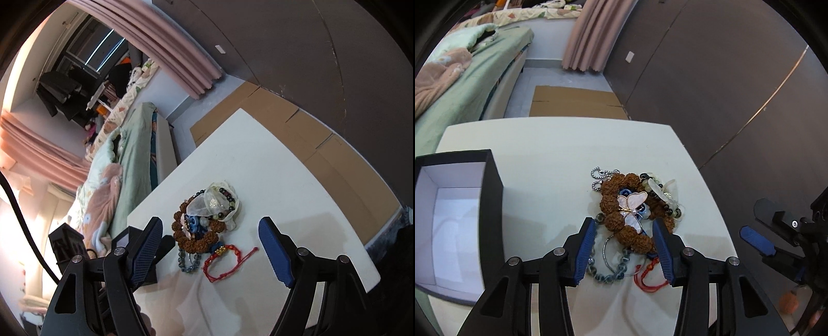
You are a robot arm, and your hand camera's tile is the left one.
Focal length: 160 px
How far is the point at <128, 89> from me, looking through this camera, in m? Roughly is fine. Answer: Roughly 1.38 m.
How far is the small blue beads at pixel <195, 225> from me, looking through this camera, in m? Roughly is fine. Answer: Roughly 0.22 m.
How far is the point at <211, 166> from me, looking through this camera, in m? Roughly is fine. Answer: Roughly 0.28 m.
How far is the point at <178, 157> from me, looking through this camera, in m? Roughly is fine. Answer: Roughly 1.26 m.
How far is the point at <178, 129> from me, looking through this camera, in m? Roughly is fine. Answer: Roughly 1.53 m.
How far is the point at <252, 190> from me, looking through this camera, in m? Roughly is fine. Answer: Roughly 0.21 m.
